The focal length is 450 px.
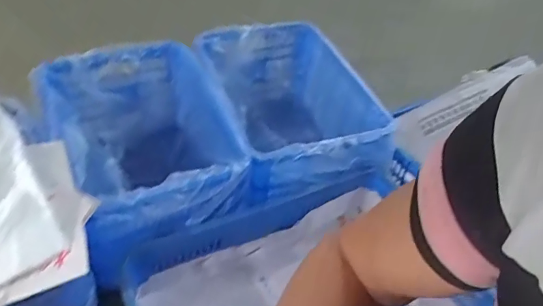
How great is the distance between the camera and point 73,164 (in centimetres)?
95.5

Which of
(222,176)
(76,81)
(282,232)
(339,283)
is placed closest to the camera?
(339,283)

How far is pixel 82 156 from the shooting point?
1008 millimetres

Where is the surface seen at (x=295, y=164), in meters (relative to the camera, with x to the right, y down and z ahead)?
(0.049, 0.023, 0.918)

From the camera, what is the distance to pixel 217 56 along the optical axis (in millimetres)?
1170

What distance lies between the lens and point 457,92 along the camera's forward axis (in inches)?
46.85

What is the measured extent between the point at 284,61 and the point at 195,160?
41.9cm

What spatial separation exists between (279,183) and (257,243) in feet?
0.44

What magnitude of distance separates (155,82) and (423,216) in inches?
39.22

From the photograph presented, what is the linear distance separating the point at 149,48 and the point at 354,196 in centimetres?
62.6

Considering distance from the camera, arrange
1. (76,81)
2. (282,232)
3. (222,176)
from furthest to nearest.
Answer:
(76,81) → (282,232) → (222,176)

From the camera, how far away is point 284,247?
968mm

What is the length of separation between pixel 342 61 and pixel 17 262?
31.49 inches

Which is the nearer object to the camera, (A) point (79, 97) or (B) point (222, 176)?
(B) point (222, 176)

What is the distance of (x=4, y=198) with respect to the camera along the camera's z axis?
2.221 ft

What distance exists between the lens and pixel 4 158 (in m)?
0.68

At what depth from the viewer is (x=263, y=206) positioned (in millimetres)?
913

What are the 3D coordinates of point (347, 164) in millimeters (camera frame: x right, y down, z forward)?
(161, 25, 960)

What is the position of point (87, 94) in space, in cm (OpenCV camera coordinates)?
(-45.7, -14.5, 113.1)

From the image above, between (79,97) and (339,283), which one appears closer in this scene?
(339,283)

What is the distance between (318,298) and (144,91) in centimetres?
97.2

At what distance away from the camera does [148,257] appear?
2.819 ft
